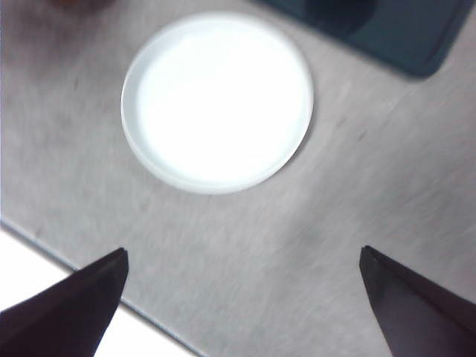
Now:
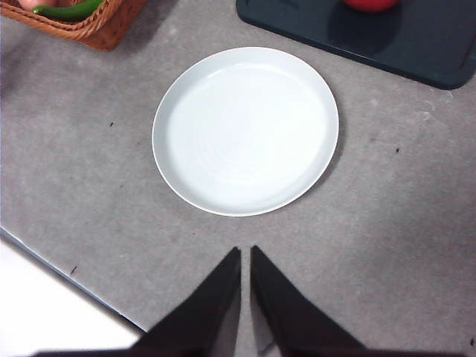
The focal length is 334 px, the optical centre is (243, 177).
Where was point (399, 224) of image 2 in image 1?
[355, 206]
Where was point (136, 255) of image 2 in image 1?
[104, 223]
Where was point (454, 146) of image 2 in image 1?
[413, 135]
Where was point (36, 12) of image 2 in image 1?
out of view
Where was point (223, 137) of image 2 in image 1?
[196, 109]
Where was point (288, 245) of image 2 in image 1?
[255, 220]
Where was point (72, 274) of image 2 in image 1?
[37, 236]
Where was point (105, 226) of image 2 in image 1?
[71, 193]
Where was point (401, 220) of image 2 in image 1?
[359, 202]
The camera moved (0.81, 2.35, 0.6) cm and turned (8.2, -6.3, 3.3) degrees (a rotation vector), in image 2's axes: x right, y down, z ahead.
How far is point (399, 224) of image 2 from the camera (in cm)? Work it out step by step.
Same point in image 1: (355, 206)
Lens distortion: small
Corrected for the turn = (355, 206) rotated by (-8.2, 6.3, -3.3) degrees = (404, 249)
Disparity in y = 249 - 224 = 25 px
Pixels from centre = 249 - 177 = 72 px
Depth = (focal length * move down - pixels from centre * move ahead) / disparity = (334 * 2.35 - 72 * 0.6) / 25 = (784.9 - 43.2) / 25 = 741.7 / 25 = 29.7 cm
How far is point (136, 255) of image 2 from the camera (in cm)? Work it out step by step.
Same point in image 1: (104, 223)
Lens distortion: small
Corrected for the turn = (104, 223) rotated by (-8.2, 6.3, -3.3) degrees = (146, 277)
Disparity in y = 277 - 255 = 22 px
Pixels from centre = 277 - 177 = 100 px
Depth = (focal length * move down - pixels from centre * move ahead) / disparity = (334 * 2.35 - 100 * 0.6) / 22 = (784.9 - 60) / 22 = 724.9 / 22 = 32.9 cm
